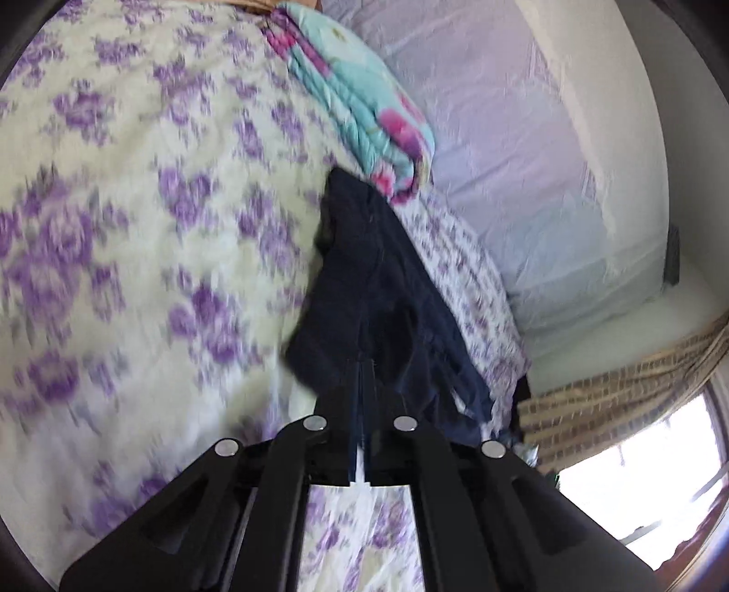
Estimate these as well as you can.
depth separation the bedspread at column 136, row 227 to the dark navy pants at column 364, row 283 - 13.0 centimetres
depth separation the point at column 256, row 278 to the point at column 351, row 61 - 17.8 centimetres
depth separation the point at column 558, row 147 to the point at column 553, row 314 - 36.5 centimetres
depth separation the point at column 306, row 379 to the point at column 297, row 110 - 12.4 centimetres
